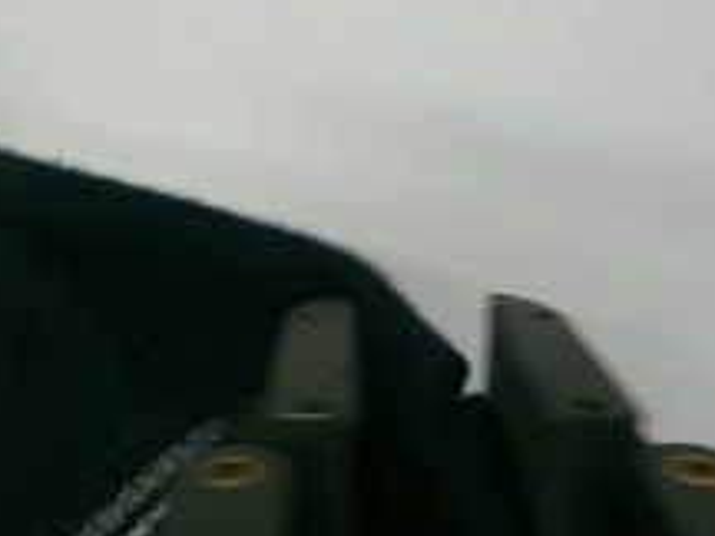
### What depth would a depth sensor at the camera report for the point at column 81, row 385?
9.2 cm.

### What's the camera depth reading for the point at column 418, row 173?
Maybe 14.9 cm.

### camera-to-point at column 431, row 38 minus camera-to-point at column 537, row 445?
The point at column 431, row 38 is farther by 9.6 cm.

### Checking: how far is the point at column 8, row 296 from my camera right now?
It's roughly 9.9 cm from the lens.

### Looking at this photo, what's the depth of the point at column 455, row 41?
The camera is 17.3 cm from the point at column 455, row 41.

### Need depth of the point at column 143, row 74 from the camera.
About 16.6 cm from the camera.

